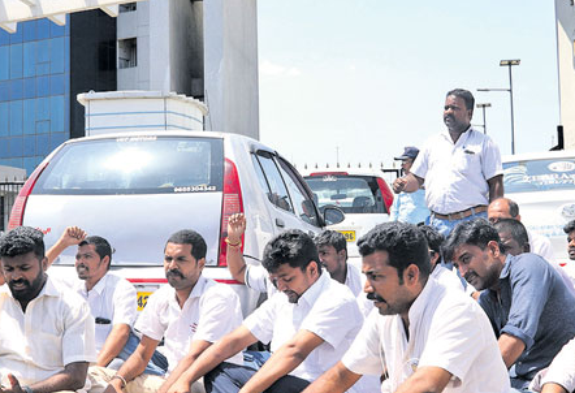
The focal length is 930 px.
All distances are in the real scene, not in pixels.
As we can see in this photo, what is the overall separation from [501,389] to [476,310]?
0.35 metres

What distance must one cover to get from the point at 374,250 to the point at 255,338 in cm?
144

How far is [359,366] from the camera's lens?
372cm

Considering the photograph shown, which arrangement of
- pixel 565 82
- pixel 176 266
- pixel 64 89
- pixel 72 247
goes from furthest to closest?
pixel 64 89 > pixel 565 82 > pixel 72 247 > pixel 176 266

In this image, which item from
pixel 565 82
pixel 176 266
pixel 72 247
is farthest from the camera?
pixel 565 82

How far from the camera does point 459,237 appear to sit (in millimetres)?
4422

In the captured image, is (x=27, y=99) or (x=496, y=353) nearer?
(x=496, y=353)

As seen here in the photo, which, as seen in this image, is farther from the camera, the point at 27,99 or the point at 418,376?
the point at 27,99

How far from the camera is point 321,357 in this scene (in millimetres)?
4530

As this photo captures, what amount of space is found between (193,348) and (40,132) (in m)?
42.2

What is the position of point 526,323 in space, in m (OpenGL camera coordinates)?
(1.08, -0.58, -4.27)

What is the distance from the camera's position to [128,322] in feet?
18.0

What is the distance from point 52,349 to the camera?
4608 mm

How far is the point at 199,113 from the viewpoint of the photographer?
57.4 ft

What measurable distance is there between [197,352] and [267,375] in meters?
0.75

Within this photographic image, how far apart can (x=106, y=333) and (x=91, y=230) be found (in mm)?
715

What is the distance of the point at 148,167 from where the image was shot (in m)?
6.32

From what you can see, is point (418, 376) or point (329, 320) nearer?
point (418, 376)

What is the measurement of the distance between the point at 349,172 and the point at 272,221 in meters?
6.29

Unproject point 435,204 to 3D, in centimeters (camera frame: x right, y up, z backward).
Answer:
(114, -6, -721)

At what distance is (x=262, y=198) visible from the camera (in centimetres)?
642

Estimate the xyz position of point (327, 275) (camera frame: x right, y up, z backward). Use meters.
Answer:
(0.20, -0.41, -4.83)

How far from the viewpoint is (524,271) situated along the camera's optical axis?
4.35m
